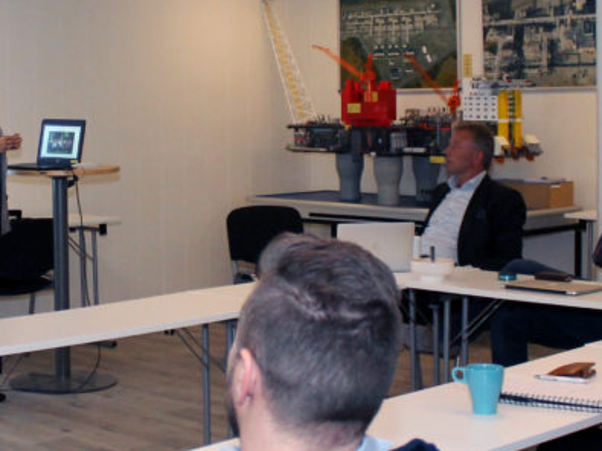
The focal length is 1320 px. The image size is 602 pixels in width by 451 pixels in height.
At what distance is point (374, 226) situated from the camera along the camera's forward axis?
5.26 meters

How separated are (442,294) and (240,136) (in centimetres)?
390

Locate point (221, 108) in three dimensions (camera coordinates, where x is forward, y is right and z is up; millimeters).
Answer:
(8997, -542, 796)

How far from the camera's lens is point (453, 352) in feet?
19.6

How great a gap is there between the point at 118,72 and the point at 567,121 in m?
2.79

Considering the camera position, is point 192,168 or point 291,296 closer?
point 291,296

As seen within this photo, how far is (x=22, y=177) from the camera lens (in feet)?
25.3

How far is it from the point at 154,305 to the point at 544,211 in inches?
146

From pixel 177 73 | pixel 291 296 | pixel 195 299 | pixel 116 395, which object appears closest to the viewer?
pixel 291 296

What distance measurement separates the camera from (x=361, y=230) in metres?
5.24

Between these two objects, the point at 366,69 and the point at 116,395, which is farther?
the point at 366,69

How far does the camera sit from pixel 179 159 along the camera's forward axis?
343 inches

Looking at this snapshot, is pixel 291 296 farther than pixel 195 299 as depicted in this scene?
No

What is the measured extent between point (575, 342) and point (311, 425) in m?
3.93

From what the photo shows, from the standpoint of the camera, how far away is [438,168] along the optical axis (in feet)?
27.9

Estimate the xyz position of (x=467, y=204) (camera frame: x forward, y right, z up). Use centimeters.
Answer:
(584, 71, 9)

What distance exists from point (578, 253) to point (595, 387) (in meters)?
4.64

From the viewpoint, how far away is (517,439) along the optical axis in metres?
2.95

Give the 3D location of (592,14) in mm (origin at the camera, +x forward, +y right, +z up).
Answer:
(8066, 1708, 1251)

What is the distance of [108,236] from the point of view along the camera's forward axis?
8.27 metres

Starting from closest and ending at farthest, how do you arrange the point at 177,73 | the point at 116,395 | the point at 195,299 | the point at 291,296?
the point at 291,296 < the point at 195,299 < the point at 116,395 < the point at 177,73

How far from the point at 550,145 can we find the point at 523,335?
3195 mm

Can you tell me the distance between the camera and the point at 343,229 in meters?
5.39
